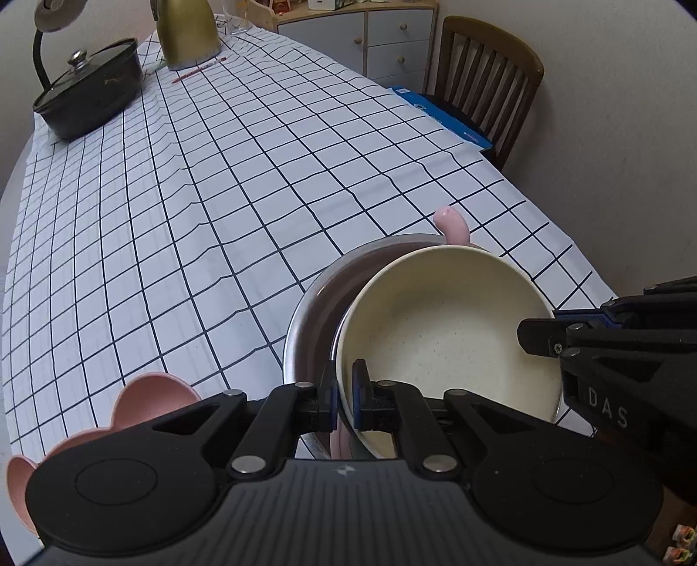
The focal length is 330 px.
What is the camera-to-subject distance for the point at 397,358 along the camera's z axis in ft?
0.57

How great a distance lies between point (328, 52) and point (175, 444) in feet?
3.45

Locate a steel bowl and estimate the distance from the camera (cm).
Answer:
(309,318), 21.3 cm

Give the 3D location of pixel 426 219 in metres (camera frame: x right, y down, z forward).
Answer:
(0.083, -0.072, 0.319)

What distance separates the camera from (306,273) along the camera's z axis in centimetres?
28.9

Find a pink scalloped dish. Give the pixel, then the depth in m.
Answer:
[147,399], 0.183 m

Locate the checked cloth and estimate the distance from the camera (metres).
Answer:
(218, 174), 0.360 metres

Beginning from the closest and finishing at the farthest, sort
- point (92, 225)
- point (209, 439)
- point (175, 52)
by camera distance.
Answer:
point (209, 439) → point (92, 225) → point (175, 52)

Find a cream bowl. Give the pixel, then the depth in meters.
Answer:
(444, 331), 0.178 meters

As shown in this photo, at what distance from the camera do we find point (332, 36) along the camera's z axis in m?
0.75

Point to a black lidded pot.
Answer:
(92, 100)

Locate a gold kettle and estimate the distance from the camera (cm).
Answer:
(185, 33), 49.1 cm

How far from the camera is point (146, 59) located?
1.965 ft

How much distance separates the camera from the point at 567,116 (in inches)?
26.49

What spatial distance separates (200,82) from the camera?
50.8cm

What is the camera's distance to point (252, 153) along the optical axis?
0.38 m

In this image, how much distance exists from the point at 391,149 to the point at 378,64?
816 mm

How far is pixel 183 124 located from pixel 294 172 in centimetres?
24.9

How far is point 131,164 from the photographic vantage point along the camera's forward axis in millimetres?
388

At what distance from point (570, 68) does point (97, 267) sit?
1.10m

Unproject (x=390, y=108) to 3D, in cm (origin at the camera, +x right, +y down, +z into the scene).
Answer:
(6.6, -26.7, 42.3)

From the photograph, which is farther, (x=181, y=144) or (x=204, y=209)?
(x=181, y=144)

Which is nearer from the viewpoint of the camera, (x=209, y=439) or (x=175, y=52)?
(x=209, y=439)
